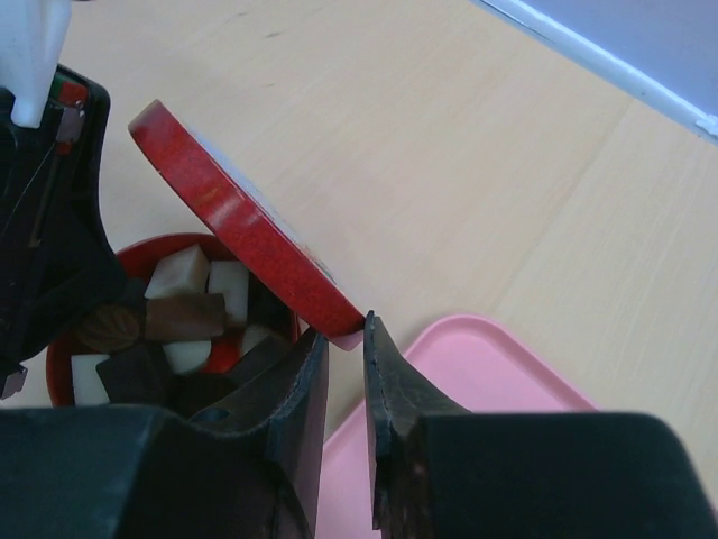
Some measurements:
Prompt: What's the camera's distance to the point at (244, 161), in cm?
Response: 28.9

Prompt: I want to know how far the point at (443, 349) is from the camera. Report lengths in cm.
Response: 24.7

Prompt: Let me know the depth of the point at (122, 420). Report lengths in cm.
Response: 3.4

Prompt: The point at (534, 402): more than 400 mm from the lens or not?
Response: Nope

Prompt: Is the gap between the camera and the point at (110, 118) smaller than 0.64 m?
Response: Yep

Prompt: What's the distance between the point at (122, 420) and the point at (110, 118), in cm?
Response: 31.9

